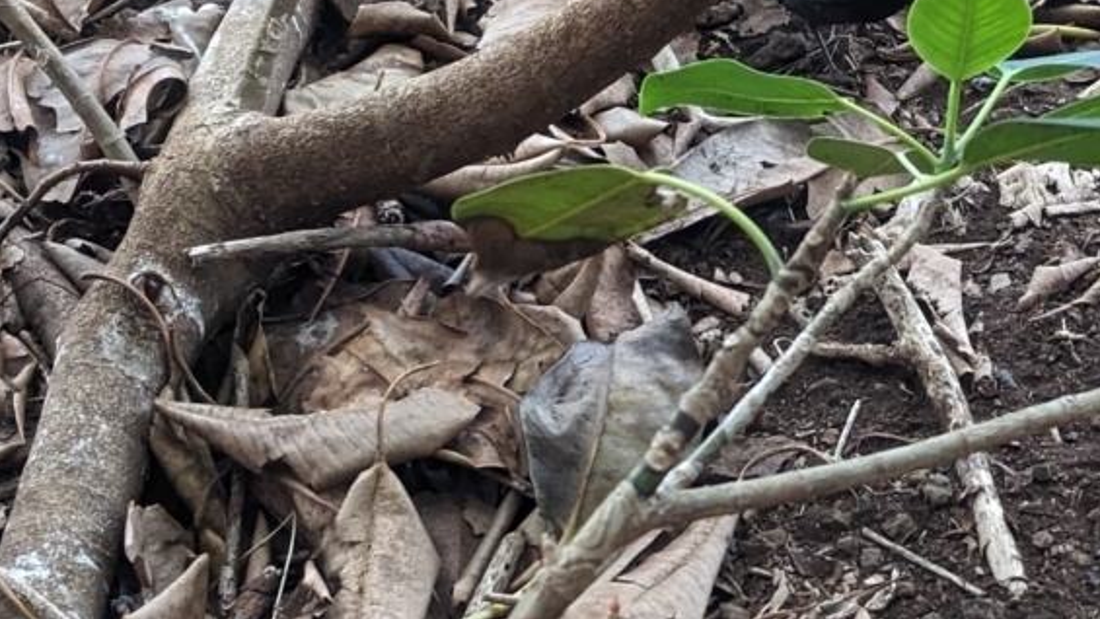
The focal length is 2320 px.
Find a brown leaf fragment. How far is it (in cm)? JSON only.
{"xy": [330, 433], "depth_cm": 103.3}
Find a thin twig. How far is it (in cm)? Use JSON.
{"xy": [923, 563], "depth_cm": 99.5}
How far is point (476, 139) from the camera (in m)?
1.078
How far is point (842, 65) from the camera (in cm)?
128.6
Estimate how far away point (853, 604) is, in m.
0.982
